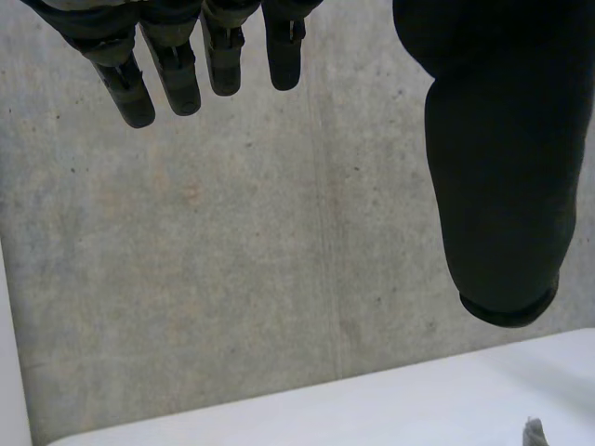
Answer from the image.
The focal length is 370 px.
Relative to the camera, pixel <320, 192> sits at a depth of 72 cm.
Pixel <227, 235> sits 69 cm from the camera.
Going straight from pixel <227, 235> to pixel <244, 94> covers 27 cm.
From the lens, pixel <330, 373> is about 74 cm away.
Measured in 3D, the distance from pixel <72, 136> to pixel <122, 211> is 15 cm.
From where the picture was taken, pixel <72, 136> is about 63 cm away.
